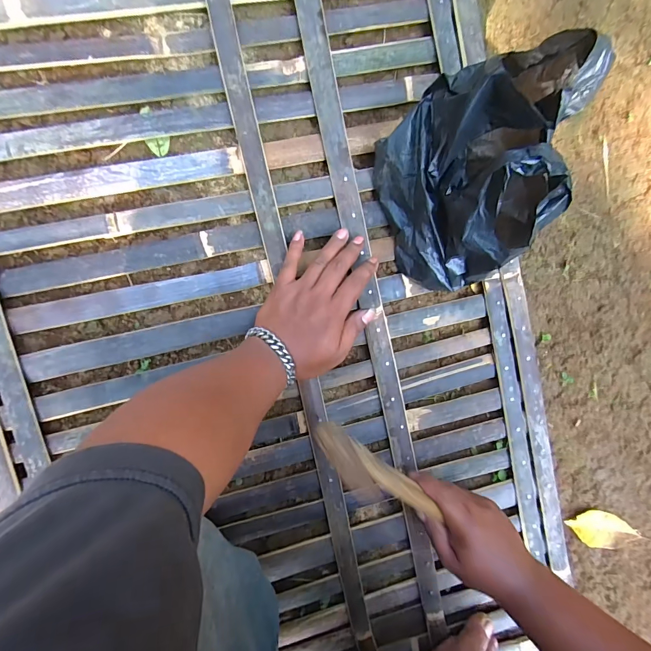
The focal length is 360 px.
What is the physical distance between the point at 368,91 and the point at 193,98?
0.662 feet

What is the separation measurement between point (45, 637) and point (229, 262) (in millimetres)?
360

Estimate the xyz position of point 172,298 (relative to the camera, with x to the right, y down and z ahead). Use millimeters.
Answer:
(-171, -30, 403)

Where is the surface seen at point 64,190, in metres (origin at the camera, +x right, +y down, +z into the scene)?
(-0.278, -0.144, 0.385)

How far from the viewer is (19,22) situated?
37.7 cm

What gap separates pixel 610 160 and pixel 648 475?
0.435 m

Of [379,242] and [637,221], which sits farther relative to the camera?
[637,221]

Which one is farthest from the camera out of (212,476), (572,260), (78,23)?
(572,260)

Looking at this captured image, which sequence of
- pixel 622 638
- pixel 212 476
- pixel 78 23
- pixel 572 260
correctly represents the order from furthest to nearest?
pixel 572 260 → pixel 78 23 → pixel 622 638 → pixel 212 476

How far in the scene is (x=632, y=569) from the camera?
0.517 metres

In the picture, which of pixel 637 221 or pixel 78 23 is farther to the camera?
pixel 637 221

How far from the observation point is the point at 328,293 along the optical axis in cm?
37.4

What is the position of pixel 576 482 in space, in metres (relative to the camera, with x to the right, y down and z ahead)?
(0.348, 0.218, 0.500)

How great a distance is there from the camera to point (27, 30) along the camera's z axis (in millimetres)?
385

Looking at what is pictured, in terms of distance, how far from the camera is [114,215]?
0.390 m

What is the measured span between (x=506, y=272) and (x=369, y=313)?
0.194 meters

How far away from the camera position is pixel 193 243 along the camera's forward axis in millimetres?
405

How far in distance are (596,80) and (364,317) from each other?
0.869ft

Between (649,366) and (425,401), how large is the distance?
1.055 feet

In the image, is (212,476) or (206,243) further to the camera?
(206,243)

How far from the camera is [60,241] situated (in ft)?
1.261

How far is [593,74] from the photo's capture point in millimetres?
264

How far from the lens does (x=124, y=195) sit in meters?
0.406
